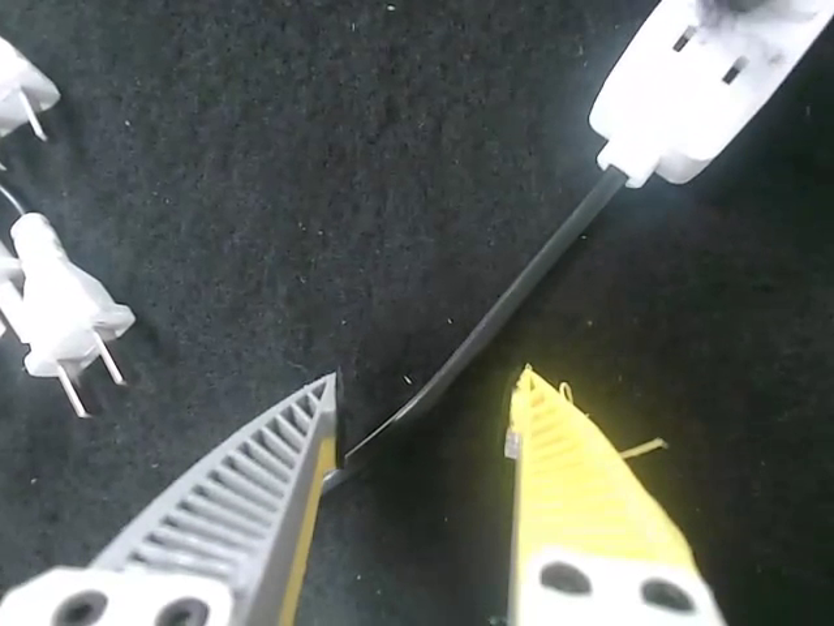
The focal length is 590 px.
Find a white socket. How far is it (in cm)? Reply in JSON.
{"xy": [691, 85], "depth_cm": 12.3}
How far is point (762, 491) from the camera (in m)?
0.124
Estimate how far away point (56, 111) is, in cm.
15.7
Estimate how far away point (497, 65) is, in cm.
14.6
